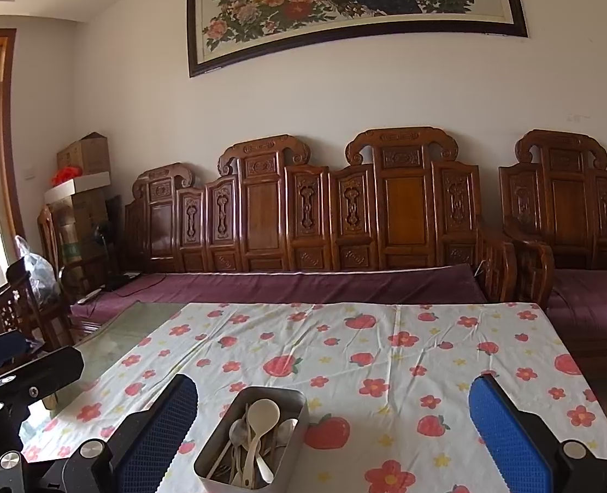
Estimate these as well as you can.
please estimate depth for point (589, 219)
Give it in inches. 45.2
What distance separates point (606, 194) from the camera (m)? 1.108
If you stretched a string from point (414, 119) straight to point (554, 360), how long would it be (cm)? 124.3
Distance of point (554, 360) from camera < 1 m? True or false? true
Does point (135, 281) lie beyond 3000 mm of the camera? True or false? false
